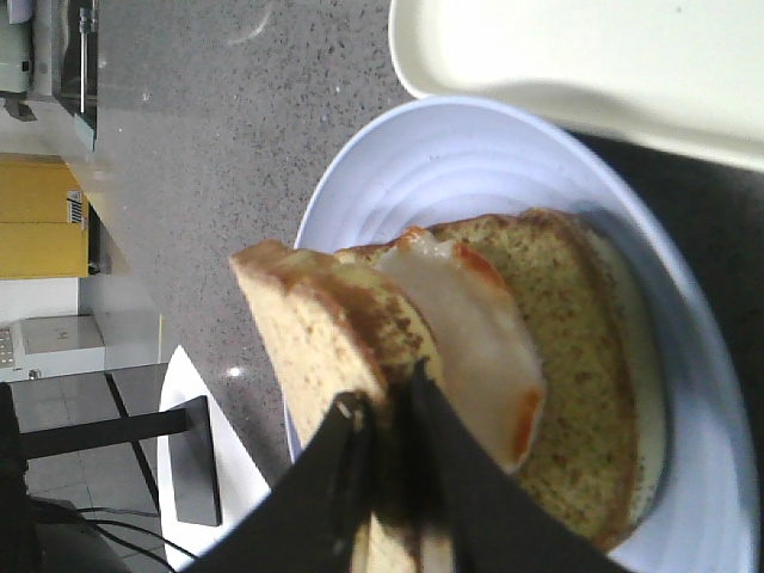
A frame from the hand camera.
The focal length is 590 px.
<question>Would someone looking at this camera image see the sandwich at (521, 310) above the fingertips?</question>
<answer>yes</answer>
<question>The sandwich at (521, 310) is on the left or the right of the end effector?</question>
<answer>right</answer>
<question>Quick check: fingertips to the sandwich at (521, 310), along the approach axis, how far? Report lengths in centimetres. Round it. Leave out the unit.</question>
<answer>6</answer>
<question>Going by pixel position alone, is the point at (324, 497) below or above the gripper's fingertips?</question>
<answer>below</answer>
